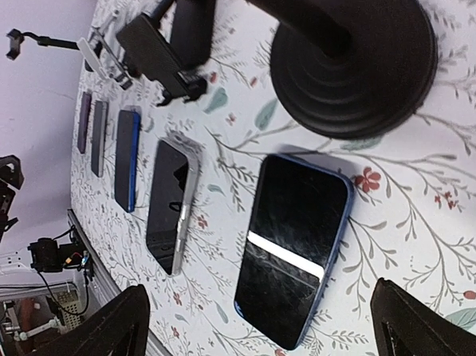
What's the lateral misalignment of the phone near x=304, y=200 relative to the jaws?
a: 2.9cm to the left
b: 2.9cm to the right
b
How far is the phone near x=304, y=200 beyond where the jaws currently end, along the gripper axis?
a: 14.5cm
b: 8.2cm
b
